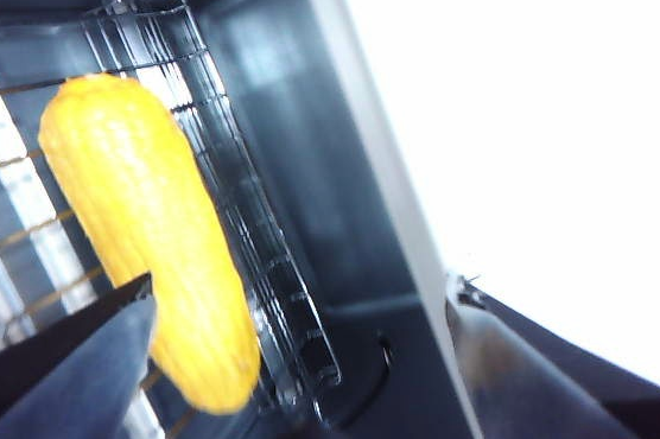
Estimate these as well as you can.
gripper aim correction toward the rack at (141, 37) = Left 3.8 inches and up 1.5 inches
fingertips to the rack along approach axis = 8.5 inches
